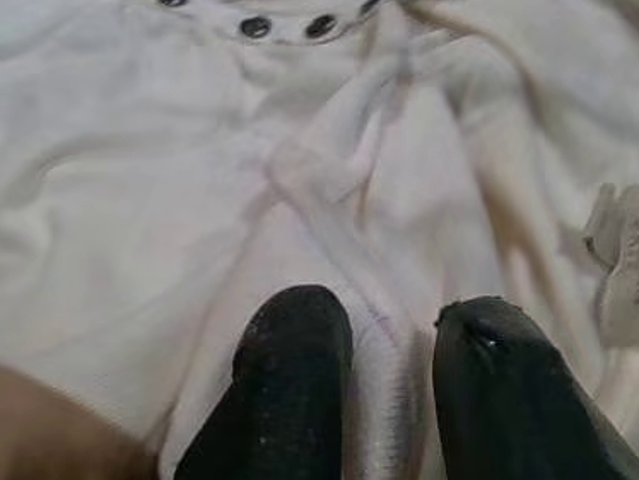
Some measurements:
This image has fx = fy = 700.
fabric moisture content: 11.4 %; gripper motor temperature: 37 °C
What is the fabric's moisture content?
11.4 %
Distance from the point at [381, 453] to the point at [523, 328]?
about 2.4 cm
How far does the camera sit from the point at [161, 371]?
about 12.4 cm
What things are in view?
White fabric with dark round fasteners, two black gripper fingers, a pale object at the right edge, a brown shape at lower left
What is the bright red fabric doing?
The fabric is white, not red; it lies wrinkled.
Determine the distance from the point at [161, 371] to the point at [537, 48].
about 13.0 cm
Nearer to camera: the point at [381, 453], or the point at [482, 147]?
the point at [381, 453]
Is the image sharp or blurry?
Blurry
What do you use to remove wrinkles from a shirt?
An iron or a steamer
